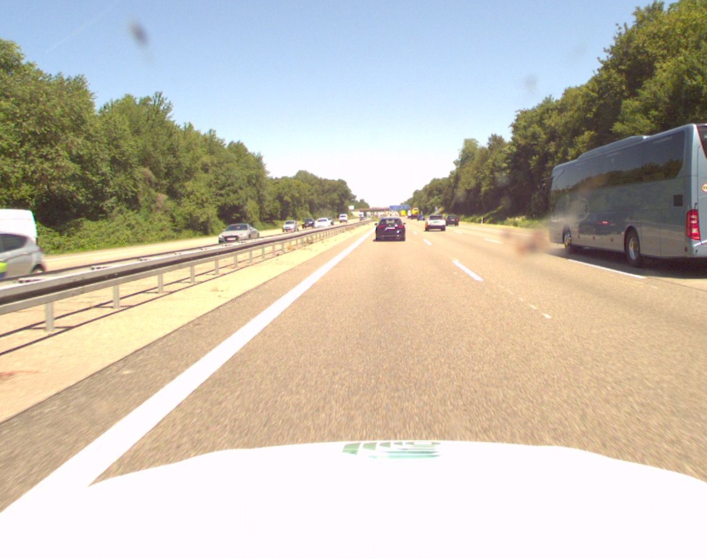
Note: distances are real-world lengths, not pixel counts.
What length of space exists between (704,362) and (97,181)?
201 feet

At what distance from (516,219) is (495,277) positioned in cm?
5885

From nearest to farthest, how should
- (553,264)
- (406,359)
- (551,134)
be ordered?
(406,359), (553,264), (551,134)

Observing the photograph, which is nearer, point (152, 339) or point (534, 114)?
point (152, 339)

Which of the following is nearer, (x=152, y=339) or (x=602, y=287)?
(x=152, y=339)

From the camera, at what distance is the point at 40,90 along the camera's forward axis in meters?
51.1

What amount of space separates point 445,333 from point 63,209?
56371 millimetres

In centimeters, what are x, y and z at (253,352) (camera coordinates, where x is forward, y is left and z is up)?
(679, 107, -75)

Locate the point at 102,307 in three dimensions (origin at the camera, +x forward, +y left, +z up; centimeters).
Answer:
(1057, 422, -42)

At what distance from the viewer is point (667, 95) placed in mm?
34721

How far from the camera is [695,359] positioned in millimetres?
5965

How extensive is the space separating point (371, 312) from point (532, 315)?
2.35 metres

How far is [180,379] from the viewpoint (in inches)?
229

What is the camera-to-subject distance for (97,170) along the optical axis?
6171cm

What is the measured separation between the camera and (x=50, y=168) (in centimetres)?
5138

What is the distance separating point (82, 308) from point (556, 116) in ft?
211

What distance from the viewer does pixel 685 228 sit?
519 inches

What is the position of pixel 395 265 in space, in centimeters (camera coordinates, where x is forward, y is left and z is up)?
(1765, -124, 45)

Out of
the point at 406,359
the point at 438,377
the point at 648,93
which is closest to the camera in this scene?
the point at 438,377

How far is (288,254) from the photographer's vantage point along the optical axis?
23378mm

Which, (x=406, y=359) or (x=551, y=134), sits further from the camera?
(x=551, y=134)

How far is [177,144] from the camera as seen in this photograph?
7784 centimetres

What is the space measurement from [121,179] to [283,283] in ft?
184
